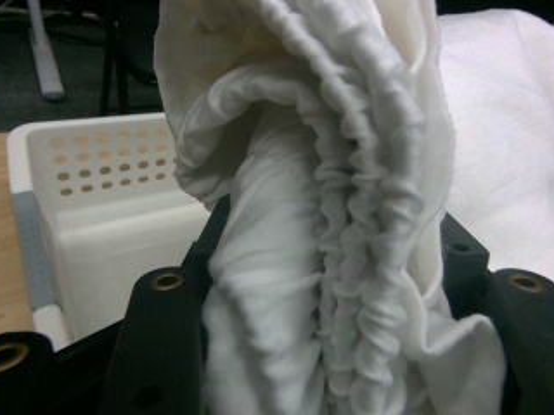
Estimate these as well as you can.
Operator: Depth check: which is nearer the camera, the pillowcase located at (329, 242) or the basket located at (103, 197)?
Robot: pillowcase
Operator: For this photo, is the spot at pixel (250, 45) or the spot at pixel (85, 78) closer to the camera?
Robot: spot at pixel (250, 45)
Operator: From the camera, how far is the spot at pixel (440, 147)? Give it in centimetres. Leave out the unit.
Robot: 6
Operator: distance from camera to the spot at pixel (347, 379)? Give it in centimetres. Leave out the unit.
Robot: 7
